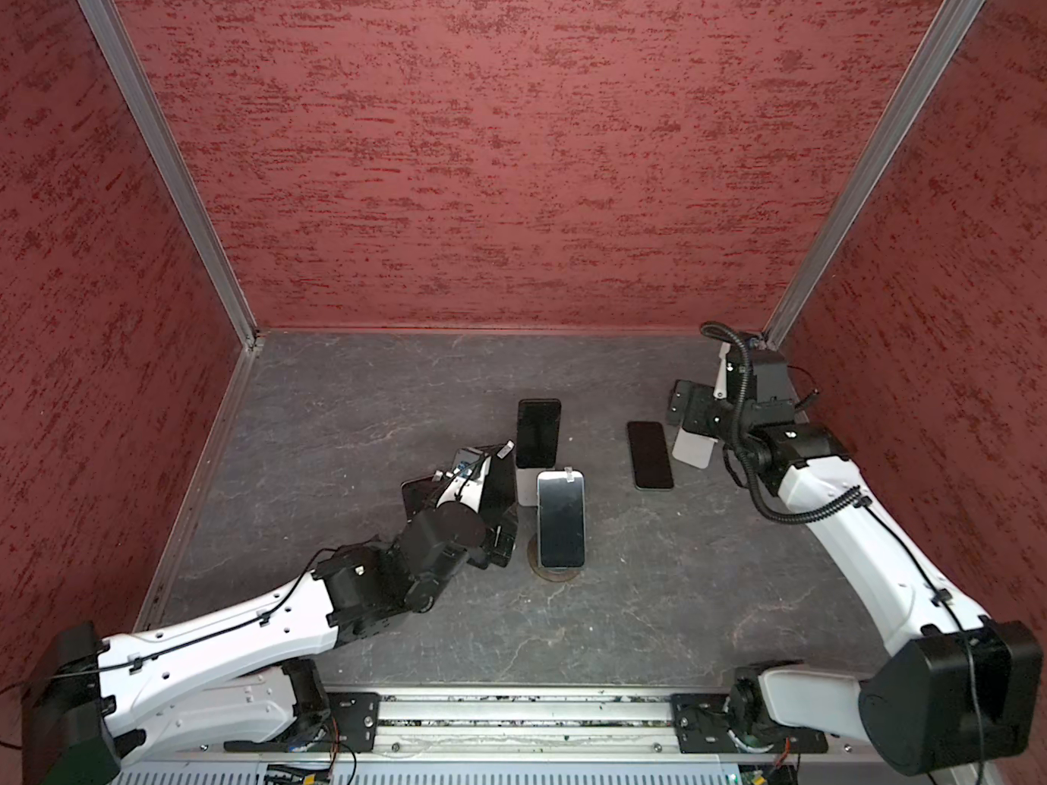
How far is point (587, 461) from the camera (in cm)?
102.4
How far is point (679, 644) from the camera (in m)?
0.830
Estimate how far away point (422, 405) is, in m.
1.111
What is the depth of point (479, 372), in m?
1.168
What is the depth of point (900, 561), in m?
0.461
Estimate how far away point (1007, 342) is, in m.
0.713
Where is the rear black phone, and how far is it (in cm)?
(538, 430), 109.4 cm
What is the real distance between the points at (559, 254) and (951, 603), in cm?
82.2
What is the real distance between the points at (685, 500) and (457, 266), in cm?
62.5
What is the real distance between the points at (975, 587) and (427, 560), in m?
0.772
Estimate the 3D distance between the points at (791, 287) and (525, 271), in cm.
56.6
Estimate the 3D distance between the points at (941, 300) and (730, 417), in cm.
43.8
